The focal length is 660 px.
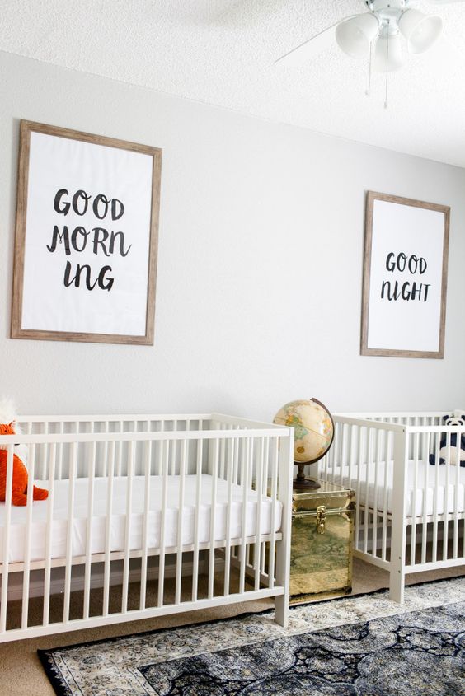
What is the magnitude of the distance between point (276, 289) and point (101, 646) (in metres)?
1.81

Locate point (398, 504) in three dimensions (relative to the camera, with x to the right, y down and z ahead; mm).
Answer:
(691, 652, 2750)

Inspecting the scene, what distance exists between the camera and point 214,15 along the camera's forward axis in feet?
7.43

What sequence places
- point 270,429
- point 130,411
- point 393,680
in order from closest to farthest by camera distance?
point 393,680 → point 270,429 → point 130,411

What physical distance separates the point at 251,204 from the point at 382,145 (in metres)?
0.88

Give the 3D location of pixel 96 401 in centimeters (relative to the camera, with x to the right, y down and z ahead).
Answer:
(-58, 23, 284)

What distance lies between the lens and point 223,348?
10.3 feet

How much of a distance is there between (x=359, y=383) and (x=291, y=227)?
920 mm

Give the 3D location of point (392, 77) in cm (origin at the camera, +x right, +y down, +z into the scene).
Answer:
(65, -110, 269)

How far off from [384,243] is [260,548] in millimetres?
1859

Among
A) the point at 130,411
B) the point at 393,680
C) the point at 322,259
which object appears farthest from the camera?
the point at 322,259

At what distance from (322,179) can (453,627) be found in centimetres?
217

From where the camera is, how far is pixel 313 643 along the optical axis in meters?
2.27

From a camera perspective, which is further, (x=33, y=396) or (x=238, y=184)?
(x=238, y=184)

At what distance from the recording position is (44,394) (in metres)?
2.72

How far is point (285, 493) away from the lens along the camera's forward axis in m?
2.49

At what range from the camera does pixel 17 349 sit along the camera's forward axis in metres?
2.66

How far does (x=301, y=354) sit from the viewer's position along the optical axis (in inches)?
133

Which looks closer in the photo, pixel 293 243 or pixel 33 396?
pixel 33 396

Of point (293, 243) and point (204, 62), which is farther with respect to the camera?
point (293, 243)

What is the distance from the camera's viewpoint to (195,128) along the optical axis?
3062 millimetres

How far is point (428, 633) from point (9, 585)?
161 centimetres

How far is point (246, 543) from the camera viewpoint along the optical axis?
2416 millimetres
